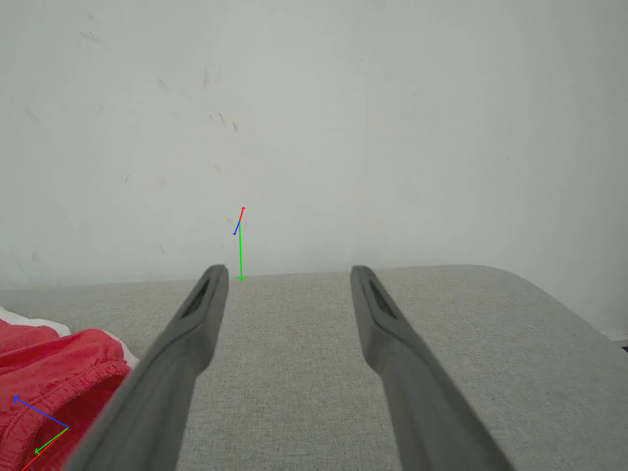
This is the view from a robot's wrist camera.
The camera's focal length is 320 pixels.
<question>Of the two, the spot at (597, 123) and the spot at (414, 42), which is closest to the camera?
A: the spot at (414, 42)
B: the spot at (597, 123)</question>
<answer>A</answer>
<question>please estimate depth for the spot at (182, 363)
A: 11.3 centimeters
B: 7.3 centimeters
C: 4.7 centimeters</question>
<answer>B</answer>
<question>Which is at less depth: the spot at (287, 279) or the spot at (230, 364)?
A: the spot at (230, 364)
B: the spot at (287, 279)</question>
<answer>A</answer>
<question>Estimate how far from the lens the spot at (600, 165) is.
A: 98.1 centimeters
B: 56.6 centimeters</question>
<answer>B</answer>
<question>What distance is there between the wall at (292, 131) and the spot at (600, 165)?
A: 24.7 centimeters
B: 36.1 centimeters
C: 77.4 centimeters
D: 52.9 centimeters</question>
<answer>D</answer>
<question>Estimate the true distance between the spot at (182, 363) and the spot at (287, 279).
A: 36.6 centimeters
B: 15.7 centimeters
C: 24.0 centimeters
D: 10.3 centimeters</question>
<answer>A</answer>
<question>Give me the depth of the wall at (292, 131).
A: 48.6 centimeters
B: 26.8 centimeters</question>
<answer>A</answer>
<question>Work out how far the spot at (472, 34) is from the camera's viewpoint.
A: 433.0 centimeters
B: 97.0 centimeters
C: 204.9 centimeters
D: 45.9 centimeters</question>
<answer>D</answer>
